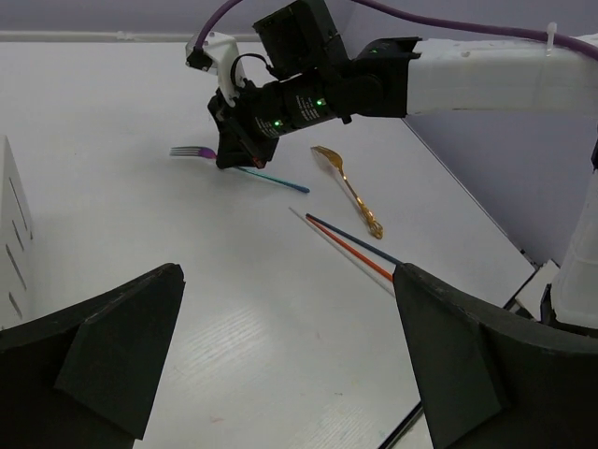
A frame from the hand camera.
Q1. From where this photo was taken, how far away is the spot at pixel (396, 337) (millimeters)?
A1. 494 millimeters.

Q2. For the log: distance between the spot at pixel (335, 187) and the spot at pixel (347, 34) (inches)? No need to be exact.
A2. 22 inches.

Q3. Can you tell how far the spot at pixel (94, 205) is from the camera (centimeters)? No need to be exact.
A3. 42 centimeters.

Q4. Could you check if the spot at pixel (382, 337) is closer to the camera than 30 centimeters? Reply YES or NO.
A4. NO.

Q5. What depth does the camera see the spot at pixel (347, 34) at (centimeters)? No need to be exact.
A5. 94 centimeters.

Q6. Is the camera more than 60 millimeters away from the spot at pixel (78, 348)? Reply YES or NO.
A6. YES.

